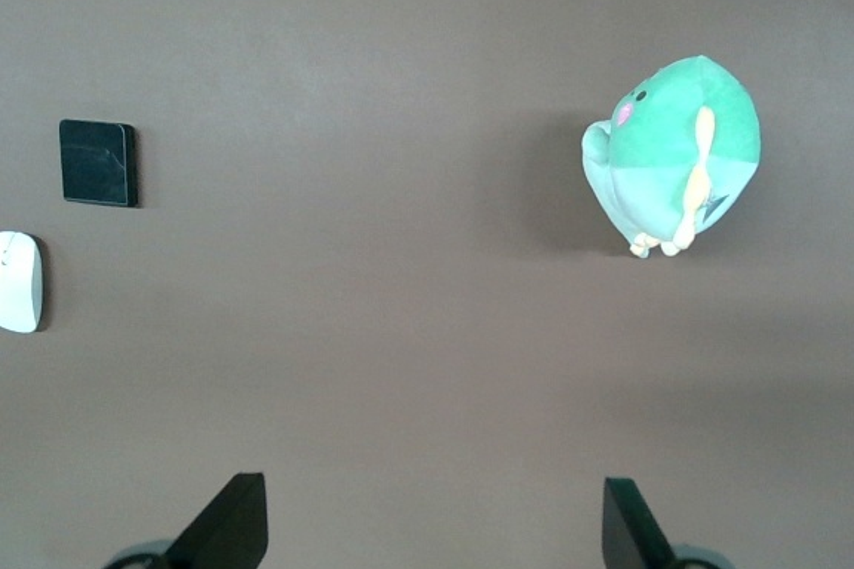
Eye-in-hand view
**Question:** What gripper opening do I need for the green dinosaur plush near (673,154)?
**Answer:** roughly 107 mm

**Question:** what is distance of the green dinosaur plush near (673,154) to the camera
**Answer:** roughly 382 mm

